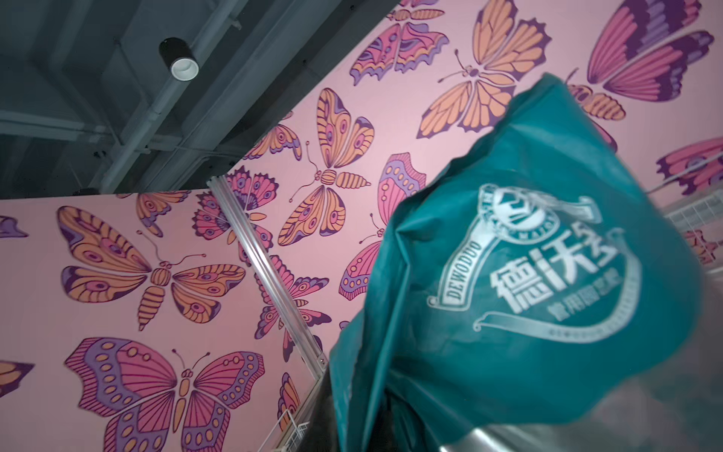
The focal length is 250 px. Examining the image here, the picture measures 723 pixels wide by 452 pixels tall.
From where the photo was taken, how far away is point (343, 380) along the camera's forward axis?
0.239 feet

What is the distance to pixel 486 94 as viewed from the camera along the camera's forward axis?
1.522 ft

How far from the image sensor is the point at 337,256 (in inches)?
24.01

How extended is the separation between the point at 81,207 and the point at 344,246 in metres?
0.48

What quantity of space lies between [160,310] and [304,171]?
385 millimetres

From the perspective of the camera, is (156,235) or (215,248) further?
(215,248)

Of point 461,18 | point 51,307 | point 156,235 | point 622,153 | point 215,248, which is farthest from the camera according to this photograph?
point 215,248

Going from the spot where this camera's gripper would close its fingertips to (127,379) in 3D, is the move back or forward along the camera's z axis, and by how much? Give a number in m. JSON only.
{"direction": "forward", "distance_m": 0.279}

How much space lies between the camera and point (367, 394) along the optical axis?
6.9 cm

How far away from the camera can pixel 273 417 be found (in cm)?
50.5

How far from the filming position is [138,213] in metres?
0.51

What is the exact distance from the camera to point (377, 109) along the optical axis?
53.9cm

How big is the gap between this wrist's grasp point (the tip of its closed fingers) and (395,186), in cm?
47.3

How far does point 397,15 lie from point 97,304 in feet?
2.32

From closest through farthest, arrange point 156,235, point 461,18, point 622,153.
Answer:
point 622,153 < point 461,18 < point 156,235

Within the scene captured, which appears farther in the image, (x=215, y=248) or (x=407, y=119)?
(x=215, y=248)

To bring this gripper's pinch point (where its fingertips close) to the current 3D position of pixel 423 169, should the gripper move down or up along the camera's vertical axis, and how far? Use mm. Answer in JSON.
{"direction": "up", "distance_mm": 151}

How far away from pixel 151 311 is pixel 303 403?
1.153ft

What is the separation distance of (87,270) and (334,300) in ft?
1.48

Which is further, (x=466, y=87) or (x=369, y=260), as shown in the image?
(x=369, y=260)

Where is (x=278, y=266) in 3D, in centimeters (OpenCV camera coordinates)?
(-19.1, 10.9, 67.5)

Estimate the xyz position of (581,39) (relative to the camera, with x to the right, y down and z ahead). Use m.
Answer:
(0.372, -0.274, 0.407)

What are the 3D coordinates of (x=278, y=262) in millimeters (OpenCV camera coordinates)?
(-189, 101, 673)

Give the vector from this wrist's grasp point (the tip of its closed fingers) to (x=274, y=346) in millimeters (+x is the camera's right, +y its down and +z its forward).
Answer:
(-177, 221, 497)

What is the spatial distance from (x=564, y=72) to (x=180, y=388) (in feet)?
2.62

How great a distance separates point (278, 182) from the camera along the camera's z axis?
0.65 meters

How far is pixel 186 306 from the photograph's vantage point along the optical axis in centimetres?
49.2
